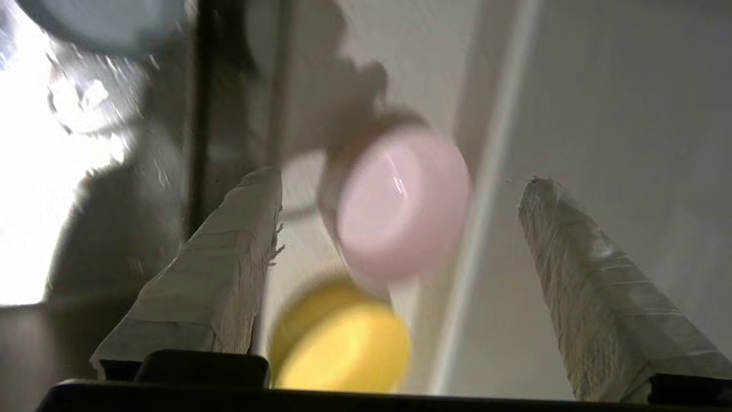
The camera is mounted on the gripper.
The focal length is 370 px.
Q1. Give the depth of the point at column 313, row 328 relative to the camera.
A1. 11 inches, roughly.

